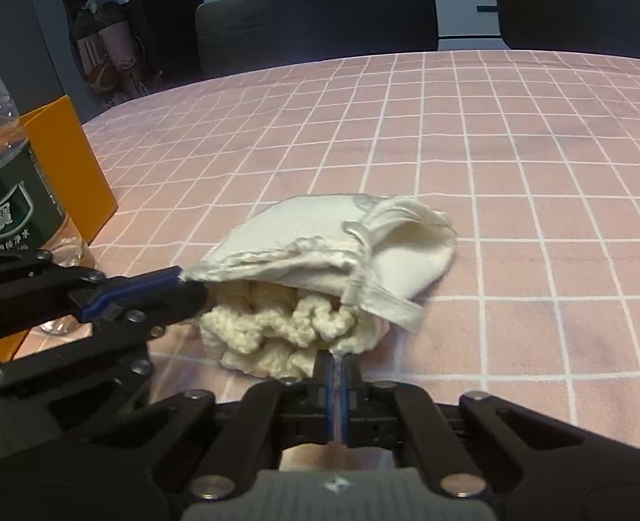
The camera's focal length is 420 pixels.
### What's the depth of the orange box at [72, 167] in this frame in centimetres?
30.8 centimetres.

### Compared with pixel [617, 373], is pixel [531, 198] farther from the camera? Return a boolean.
True

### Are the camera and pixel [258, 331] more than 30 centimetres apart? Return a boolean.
False

